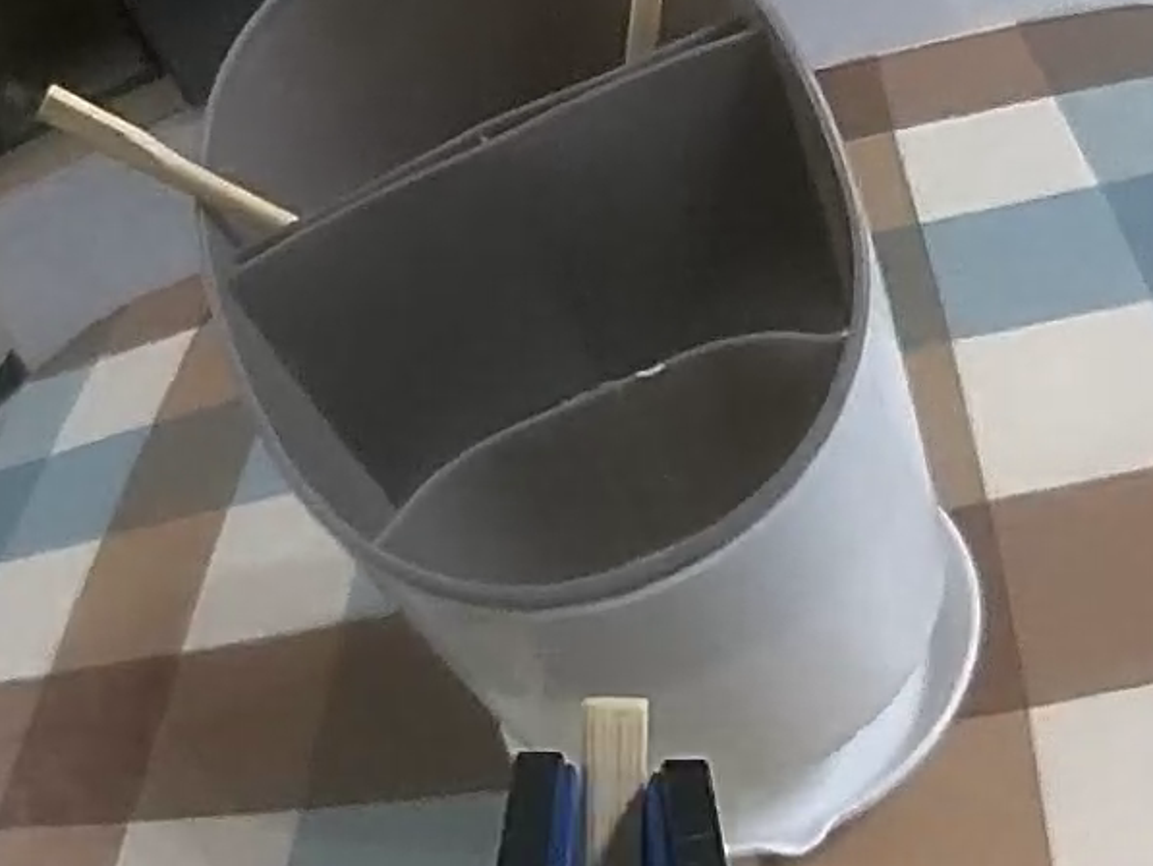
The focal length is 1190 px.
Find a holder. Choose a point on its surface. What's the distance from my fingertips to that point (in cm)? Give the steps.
Where the fingertips would meet: pixel (623, 814), depth ≈ 12.9 cm
Holder: pixel (586, 345), depth ≈ 22.8 cm
Ahead = object depth - fingertip depth = 22.8 - 12.9 = 9.9 cm
Right of the fingertips ≈ -0.6 cm
Down from the fingertips ≈ -6.3 cm
Distance = √(ahead² + right² + down²) = √(9.9² + (-0.6)² + (-6.3)²) = 11.7 cm
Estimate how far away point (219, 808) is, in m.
0.313
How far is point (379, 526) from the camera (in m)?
0.199
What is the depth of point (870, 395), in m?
0.184
